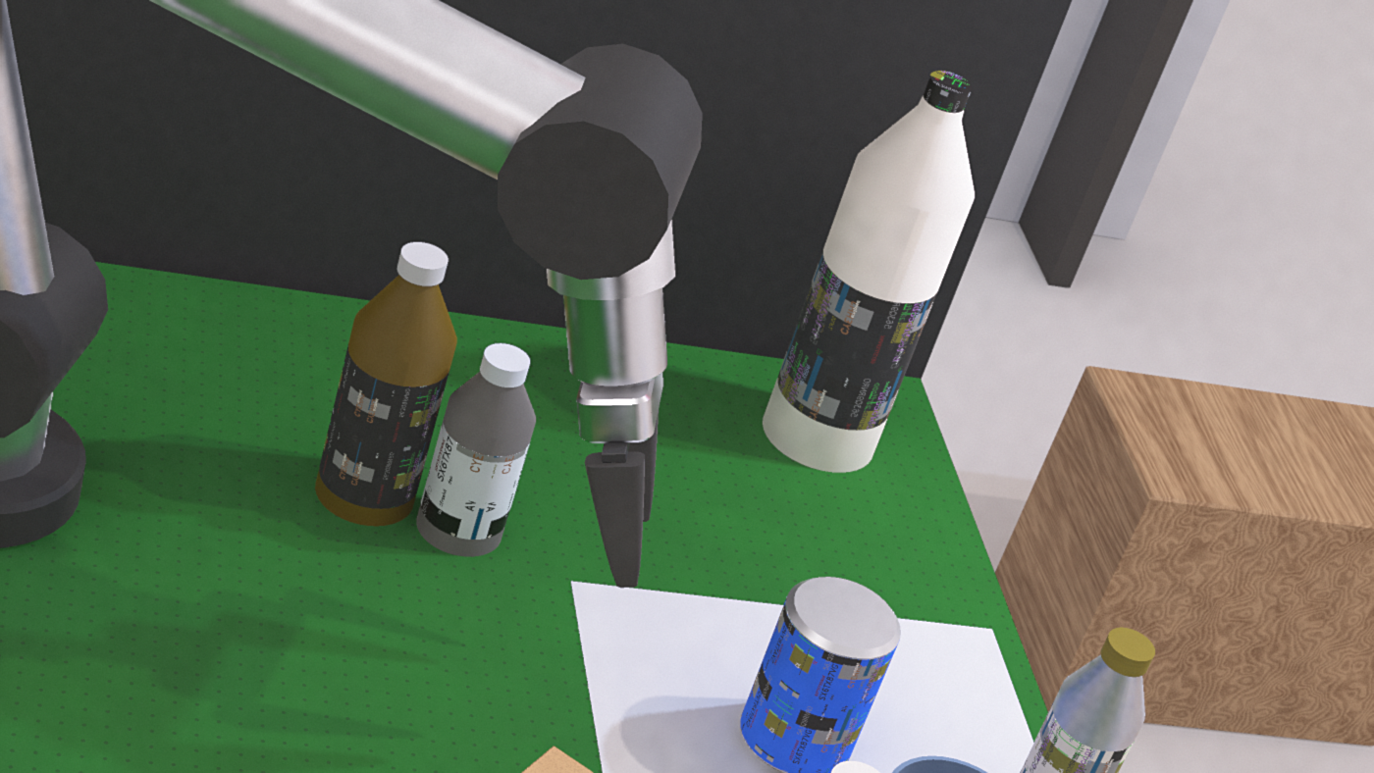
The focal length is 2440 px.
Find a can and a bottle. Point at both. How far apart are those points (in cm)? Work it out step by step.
Can: pixel (819, 675), depth ≈ 148.2 cm
Bottle: pixel (1096, 710), depth ≈ 147.5 cm
Difference in the image plane ≈ 16.8 cm
Depth difference = 148.2 - 147.5 = 0.7 cm
Straight-line distance = √(difference in the image plane² + depth difference²) = √(16.8² + 0.7²) = 16.8 cm
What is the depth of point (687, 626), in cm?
162.5
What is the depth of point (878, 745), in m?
1.58
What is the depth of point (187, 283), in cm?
179.2
